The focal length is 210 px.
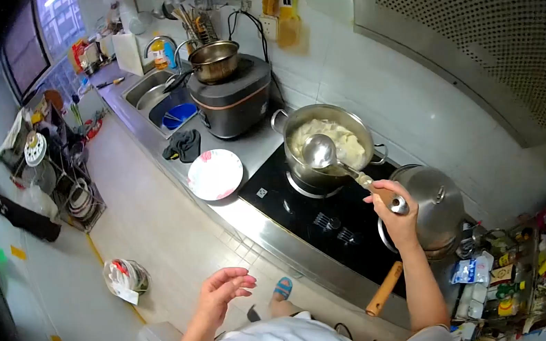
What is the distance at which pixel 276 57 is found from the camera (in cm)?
74.5

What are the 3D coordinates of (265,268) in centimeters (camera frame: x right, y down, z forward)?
(-6.1, 62.6, 126.6)

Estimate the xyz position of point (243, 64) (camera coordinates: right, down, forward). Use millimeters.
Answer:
(-115, -380, 693)

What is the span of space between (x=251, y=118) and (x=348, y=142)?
0.415 m

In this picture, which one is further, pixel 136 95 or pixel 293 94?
pixel 136 95

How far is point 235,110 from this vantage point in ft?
2.801

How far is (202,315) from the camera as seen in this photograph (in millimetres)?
293

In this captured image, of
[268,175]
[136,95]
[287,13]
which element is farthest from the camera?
[136,95]

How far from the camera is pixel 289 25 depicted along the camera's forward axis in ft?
1.957

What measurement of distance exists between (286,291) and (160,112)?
51.60 inches

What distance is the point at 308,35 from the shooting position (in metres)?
0.605

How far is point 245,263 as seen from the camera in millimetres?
1305

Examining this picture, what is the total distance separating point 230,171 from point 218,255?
90.0 cm

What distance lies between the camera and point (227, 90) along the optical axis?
682 mm

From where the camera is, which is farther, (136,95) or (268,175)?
(136,95)

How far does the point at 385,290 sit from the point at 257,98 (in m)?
0.803

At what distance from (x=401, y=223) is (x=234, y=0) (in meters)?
0.892

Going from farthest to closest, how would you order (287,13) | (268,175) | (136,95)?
(136,95), (268,175), (287,13)

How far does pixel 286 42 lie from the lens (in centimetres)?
66.6

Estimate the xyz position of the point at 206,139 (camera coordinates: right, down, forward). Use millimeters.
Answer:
(-287, -134, 879)

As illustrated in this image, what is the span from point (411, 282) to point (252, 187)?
608mm

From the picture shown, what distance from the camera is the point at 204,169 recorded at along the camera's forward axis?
2.427ft
